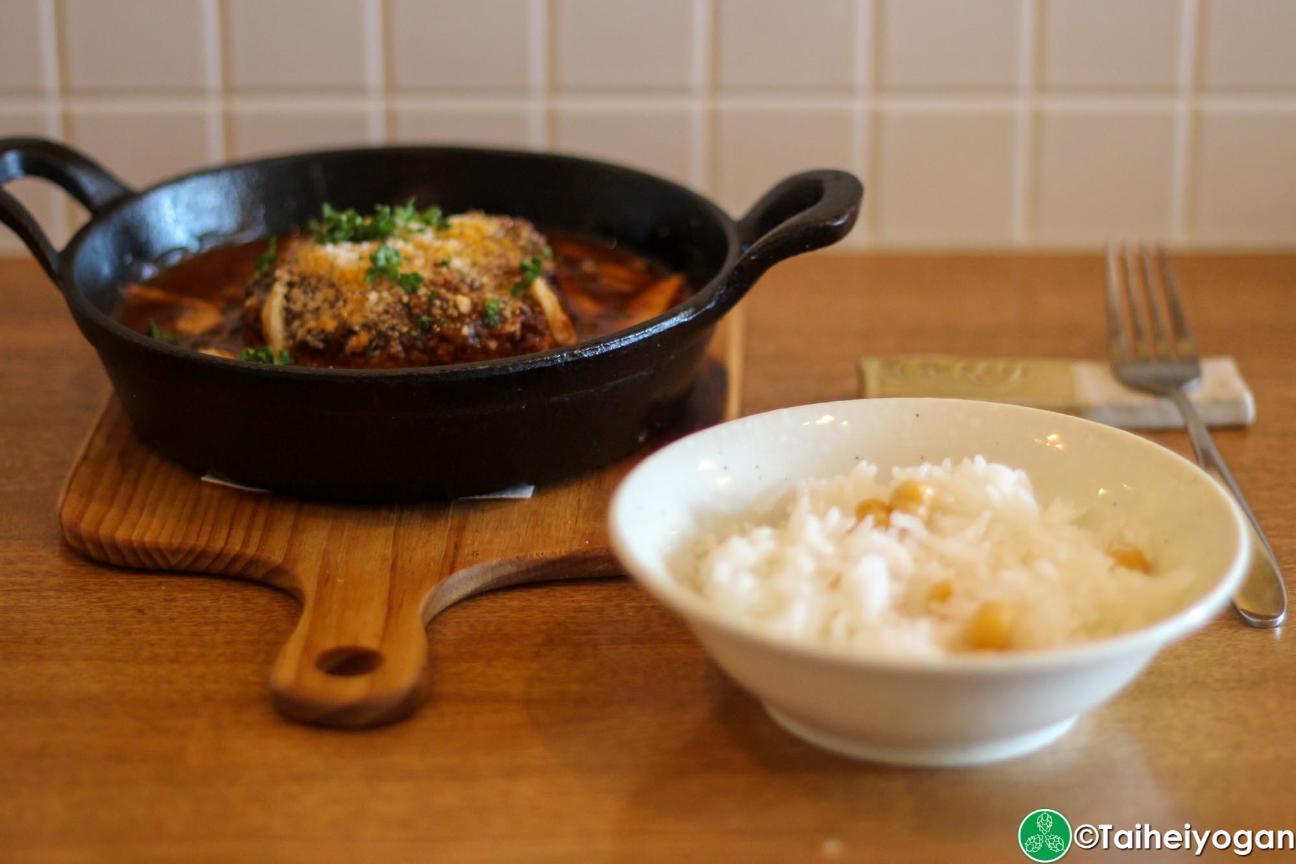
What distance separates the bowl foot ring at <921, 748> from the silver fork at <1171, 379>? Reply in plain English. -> From the bowl foot ring at <921, 748> to the silver fork at <1171, 379> it is 21.4 cm.
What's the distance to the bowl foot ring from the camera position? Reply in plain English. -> The distance between the camera and the bowl foot ring comes out to 44.2 cm.
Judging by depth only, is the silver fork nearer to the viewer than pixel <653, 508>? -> No
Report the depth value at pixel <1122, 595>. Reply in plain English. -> In this image, the depth of pixel <1122, 595> is roughly 44.7 cm.
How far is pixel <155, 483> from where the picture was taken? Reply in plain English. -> Relative to the camera, pixel <155, 483> sits at a depth of 55.1 cm.
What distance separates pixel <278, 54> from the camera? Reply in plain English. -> From the viewpoint of this photo, pixel <278, 54> is 77.2 cm away.
